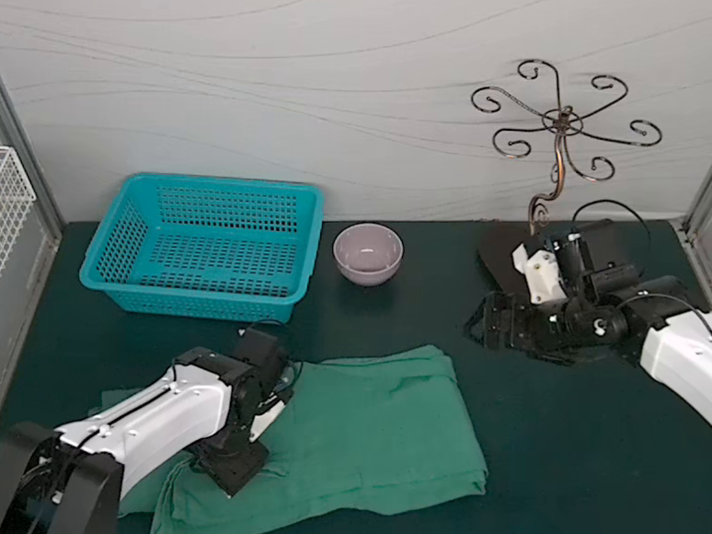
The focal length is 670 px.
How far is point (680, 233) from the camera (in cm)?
124.9
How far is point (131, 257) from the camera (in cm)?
114.6
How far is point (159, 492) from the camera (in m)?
0.83
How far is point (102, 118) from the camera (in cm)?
109.9
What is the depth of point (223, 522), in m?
0.87
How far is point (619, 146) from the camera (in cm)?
88.8
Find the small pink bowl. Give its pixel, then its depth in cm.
(367, 253), 114.5 cm
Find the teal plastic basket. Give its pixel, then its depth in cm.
(255, 239), 120.1 cm
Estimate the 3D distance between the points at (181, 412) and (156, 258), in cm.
64.1
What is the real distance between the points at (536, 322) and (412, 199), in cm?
51.3
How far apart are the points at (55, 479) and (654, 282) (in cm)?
53.9
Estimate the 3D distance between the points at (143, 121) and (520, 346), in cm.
70.7
